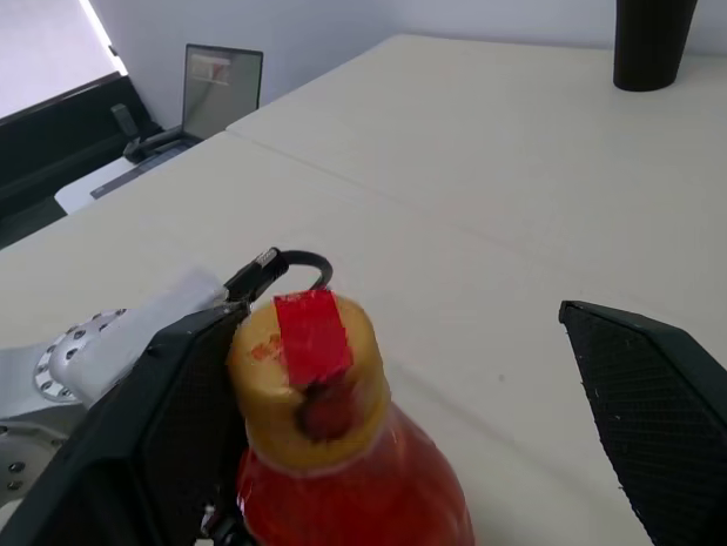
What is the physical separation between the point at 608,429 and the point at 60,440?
219 millimetres

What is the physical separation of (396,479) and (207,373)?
53mm

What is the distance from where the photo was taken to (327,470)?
0.090 m

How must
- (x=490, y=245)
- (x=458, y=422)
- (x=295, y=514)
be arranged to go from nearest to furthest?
(x=295, y=514), (x=458, y=422), (x=490, y=245)

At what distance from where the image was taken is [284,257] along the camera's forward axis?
17.2 centimetres

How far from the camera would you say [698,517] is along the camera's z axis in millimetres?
64

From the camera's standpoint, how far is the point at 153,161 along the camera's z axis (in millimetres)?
1054

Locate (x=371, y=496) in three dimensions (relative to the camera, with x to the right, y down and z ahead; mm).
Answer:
(2, 48, 100)

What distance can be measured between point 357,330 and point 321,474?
0.030 m

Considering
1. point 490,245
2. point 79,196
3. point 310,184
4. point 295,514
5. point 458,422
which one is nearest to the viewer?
point 295,514

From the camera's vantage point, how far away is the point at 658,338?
7.5cm

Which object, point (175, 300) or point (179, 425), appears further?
point (175, 300)

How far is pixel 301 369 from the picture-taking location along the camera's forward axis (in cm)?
8.1

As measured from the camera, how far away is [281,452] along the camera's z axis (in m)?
0.087

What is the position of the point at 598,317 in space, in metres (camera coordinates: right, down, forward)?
(0.046, 0.009, 0.090)

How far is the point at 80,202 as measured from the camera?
985mm

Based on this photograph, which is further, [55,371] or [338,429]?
[55,371]

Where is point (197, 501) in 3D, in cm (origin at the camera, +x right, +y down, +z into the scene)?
(-2.6, 3.6, 7.1)

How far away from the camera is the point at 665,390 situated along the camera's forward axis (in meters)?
0.070

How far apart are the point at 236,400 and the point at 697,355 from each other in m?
0.077

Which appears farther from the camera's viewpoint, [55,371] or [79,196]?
[79,196]

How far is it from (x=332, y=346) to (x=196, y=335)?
24 millimetres
